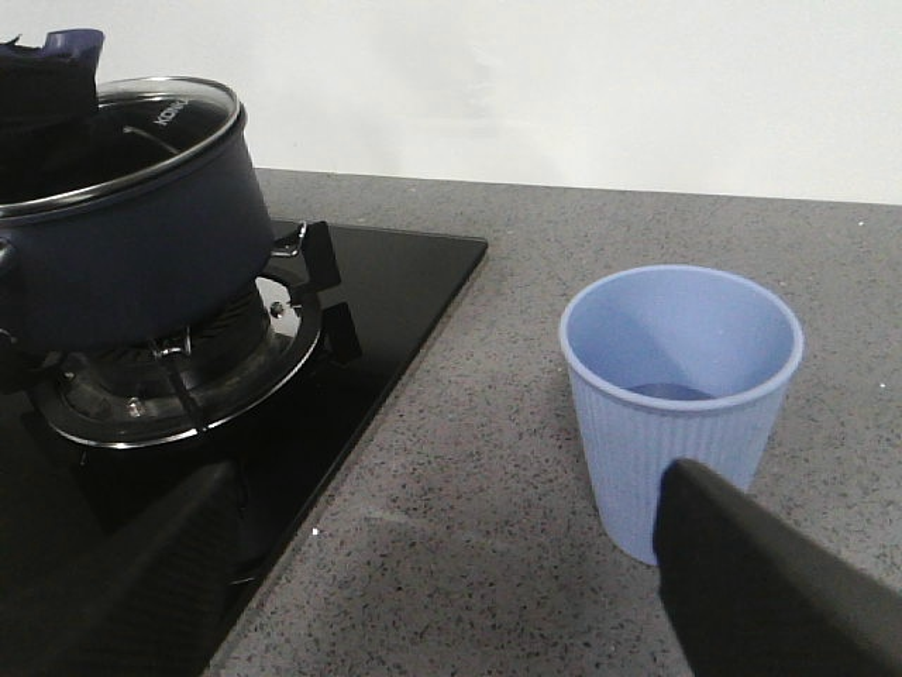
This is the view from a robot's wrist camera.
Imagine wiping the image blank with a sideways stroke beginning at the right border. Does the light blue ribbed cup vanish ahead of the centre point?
yes
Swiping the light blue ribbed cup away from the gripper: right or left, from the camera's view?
right
